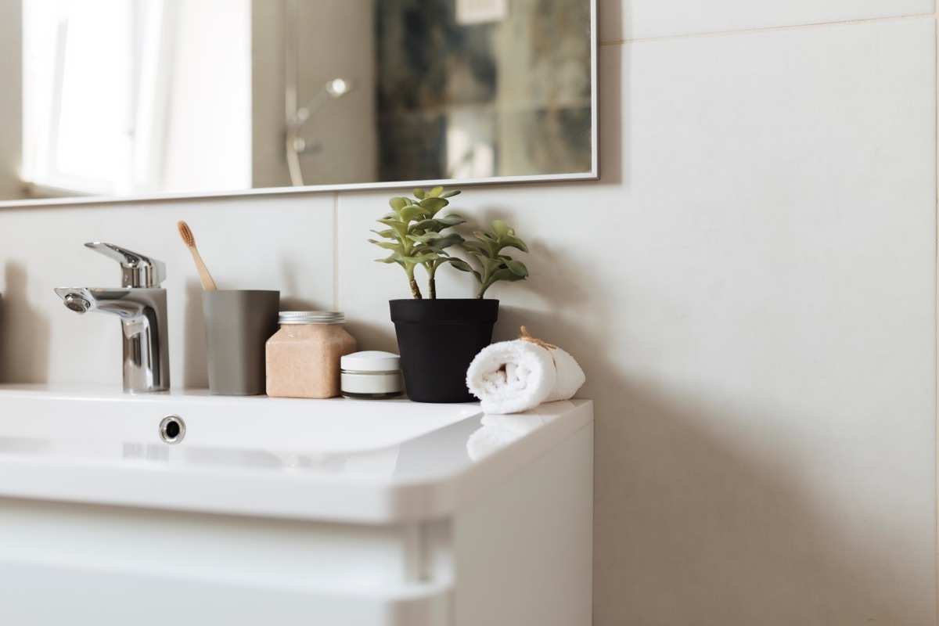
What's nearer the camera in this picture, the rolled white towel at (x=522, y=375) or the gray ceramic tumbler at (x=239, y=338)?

the rolled white towel

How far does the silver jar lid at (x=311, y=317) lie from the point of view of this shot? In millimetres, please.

1127 millimeters

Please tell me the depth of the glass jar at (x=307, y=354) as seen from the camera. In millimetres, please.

1114 millimeters

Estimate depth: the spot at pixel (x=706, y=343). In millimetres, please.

1099 millimeters

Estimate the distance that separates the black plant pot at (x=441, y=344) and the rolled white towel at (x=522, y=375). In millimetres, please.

111 millimeters

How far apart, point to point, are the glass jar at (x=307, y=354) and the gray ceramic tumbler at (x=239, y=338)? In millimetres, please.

79 millimeters

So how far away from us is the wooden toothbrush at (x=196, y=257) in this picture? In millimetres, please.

1171 millimeters

